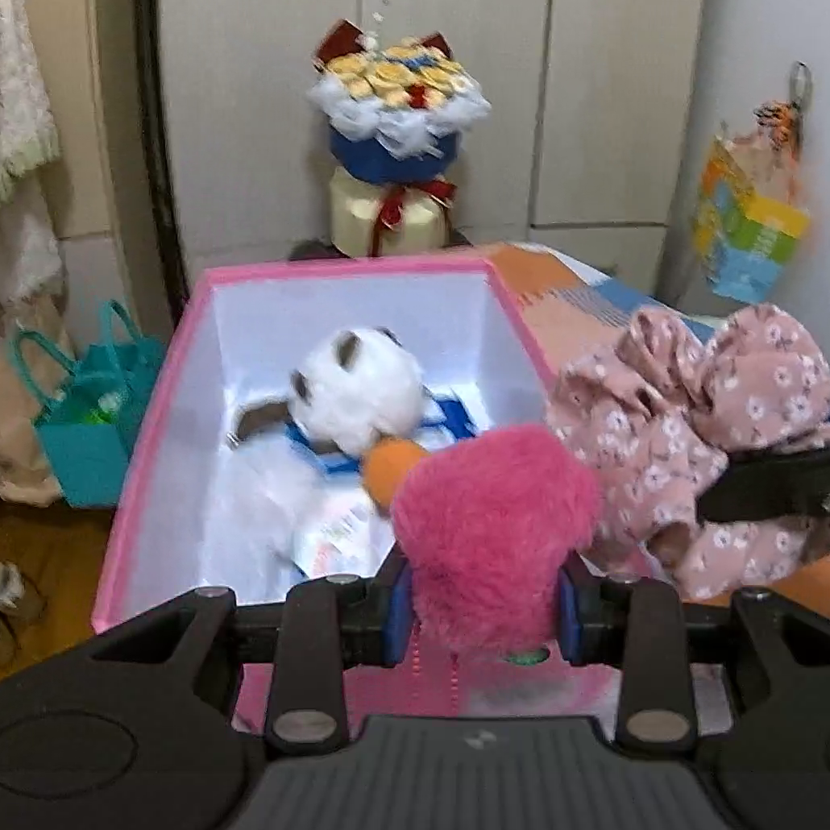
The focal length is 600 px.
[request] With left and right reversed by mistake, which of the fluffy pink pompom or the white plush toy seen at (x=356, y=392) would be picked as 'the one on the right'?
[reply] the white plush toy
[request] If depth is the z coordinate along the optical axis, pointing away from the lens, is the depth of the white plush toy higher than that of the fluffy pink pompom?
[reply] yes
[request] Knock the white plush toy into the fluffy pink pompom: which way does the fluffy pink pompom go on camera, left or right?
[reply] right
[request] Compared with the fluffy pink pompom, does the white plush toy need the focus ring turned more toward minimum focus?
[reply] no
